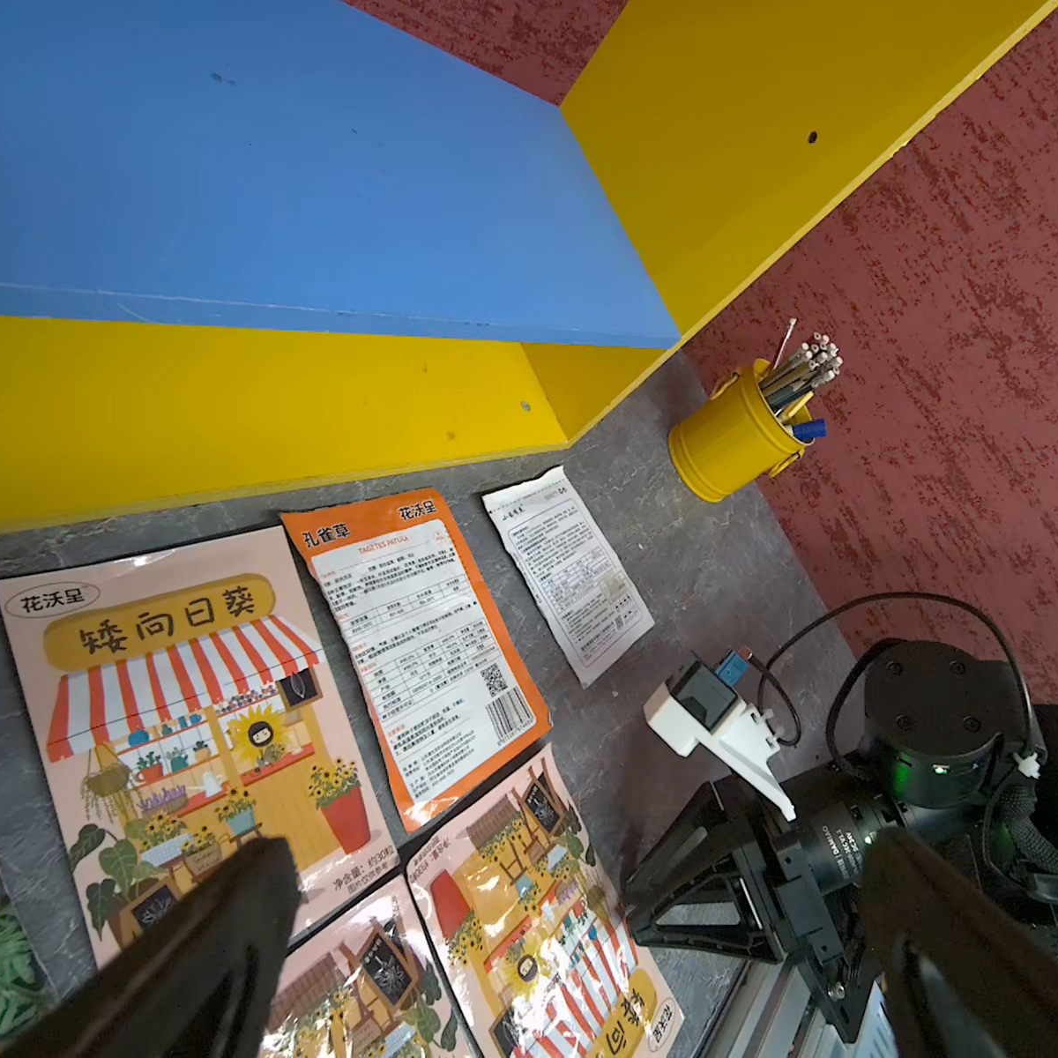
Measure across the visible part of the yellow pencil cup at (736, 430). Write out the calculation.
Actual span ≈ 11.2 cm
Edges: (672, 461), (773, 414)
Span in pixels = √((773 − 672)² + (461 − 414)²) = 111 px
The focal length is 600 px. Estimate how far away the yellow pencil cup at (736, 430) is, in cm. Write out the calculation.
Distance from the camera = focal length × actual span ÷ span in pixels = 600 × 11.2 ÷ 111 = 60.5 cm
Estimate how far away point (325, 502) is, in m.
0.35
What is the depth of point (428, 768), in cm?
32.2
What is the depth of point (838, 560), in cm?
76.0
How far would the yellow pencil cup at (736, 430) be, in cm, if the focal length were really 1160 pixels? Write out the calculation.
Distance from the camera = focal length × actual span ÷ span in pixels = 1160 × 11.2 ÷ 111 = 117.0 cm
